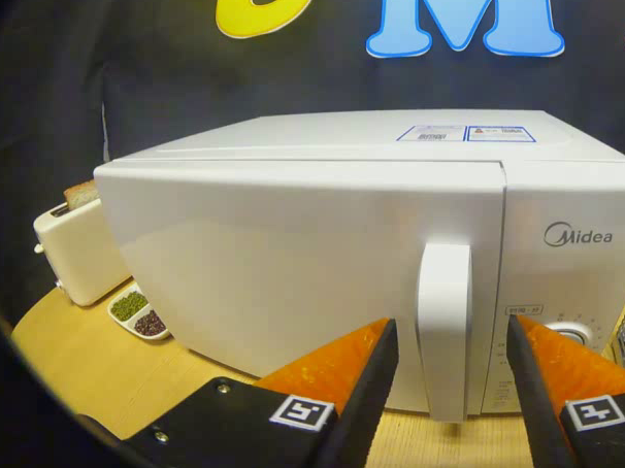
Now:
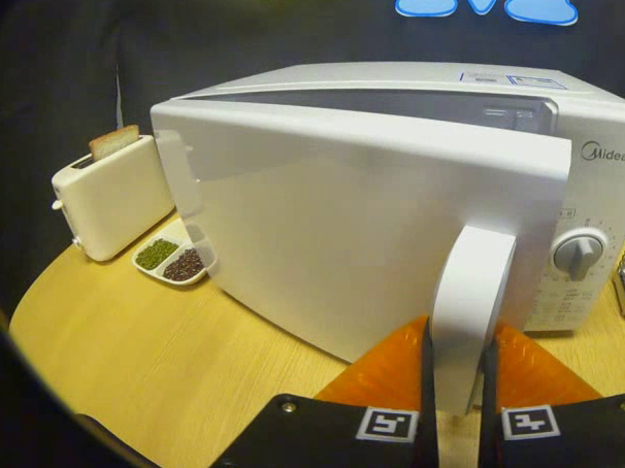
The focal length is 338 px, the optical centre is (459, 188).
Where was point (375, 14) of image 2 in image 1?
[347, 56]
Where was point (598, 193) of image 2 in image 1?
[575, 284]
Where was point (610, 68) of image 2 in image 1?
[603, 100]
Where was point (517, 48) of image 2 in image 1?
[499, 86]
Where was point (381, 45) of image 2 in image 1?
[352, 91]
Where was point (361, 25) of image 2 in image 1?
[333, 68]
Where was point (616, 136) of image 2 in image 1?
[594, 211]
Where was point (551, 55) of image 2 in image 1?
[534, 92]
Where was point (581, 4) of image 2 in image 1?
[567, 31]
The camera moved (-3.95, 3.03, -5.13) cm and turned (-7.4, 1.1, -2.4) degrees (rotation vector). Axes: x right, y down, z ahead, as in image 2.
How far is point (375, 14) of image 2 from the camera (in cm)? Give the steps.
Same point in image 1: (347, 56)
Lens distortion: too large to triangulate
Depth ~ 55.4 cm
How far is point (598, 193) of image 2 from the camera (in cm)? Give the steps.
Same point in image 1: (575, 284)
Lens distortion: too large to triangulate
Depth ~ 19.8 cm
